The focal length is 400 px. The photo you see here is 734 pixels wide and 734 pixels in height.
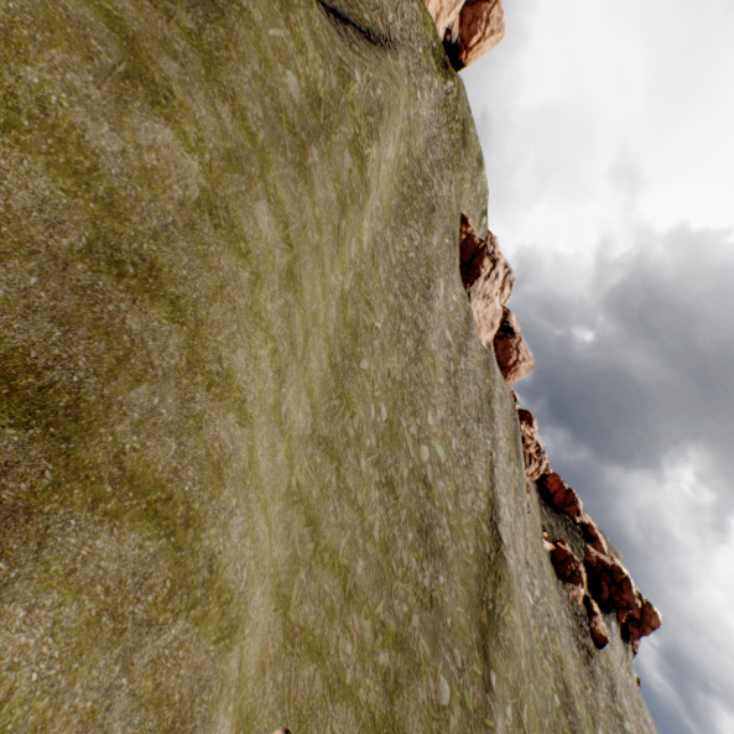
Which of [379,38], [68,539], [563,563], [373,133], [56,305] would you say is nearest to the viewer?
[68,539]

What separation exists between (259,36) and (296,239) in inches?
303

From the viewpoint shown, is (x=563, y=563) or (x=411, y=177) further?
(x=563, y=563)

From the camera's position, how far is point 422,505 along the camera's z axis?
84.8 ft

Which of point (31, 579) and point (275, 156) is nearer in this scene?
point (31, 579)

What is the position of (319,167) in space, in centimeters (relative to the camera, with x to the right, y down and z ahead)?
(-210, -899, 1784)

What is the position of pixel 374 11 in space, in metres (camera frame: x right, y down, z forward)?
(0.72, -32.47, 35.91)

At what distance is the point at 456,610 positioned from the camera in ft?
80.7

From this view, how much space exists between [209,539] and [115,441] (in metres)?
2.92

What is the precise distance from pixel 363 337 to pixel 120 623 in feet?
59.9

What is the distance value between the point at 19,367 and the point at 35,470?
1.78m

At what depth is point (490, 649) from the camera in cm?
2635

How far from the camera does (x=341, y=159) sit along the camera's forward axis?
19822mm

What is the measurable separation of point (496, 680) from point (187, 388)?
2849 centimetres

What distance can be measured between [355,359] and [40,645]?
17549 mm

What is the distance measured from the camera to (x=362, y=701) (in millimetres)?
16118

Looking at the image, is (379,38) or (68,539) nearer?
(68,539)

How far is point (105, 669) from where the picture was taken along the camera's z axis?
22.6 feet

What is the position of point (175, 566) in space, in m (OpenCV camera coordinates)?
(-3.79, 3.94, 8.00)

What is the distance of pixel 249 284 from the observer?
11890mm

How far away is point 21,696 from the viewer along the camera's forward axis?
5818mm

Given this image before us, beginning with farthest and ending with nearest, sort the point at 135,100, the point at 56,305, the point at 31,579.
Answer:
the point at 135,100
the point at 56,305
the point at 31,579

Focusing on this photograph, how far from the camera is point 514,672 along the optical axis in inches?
1086
